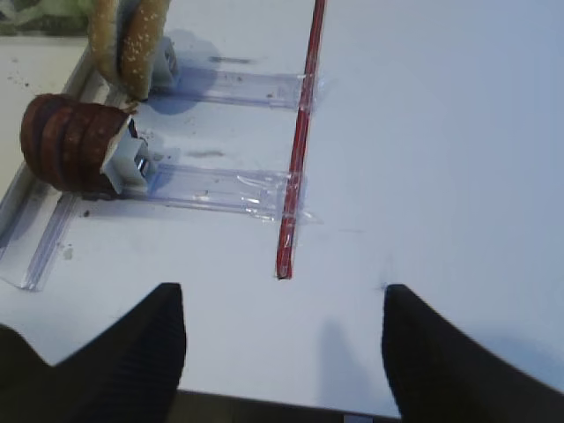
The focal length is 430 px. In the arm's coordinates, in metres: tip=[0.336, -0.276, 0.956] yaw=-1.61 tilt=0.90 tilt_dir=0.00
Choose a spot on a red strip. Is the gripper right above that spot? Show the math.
Red strip: at (304, 115)
Going straight down, the gripper lands at: (293, 387)
Gap right in the image ≈ 0.012 m
Gap up in the image ≈ 0.215 m
Image right, in the arm's axes = (cos(yaw), sin(yaw)) = (cos(-1.61), sin(-1.61)) = (-0.039, -0.999)
Image up, in the arm's axes = (-sin(yaw), cos(yaw)) = (0.999, -0.039)
Move = gap right × image right + gap up × image up = 0.012 × (-0.039, -0.999) + 0.215 × (0.999, -0.039) = (0.214, -0.020) m
New position = tip + move = (0.336, -0.276) + (0.214, -0.020) = (0.550, -0.296) m
Length of the move = √(0.214² + (-0.020)²) = 0.215 m
Lined up (within 0.02 m)? 0.215 ≥ 0.02, so no
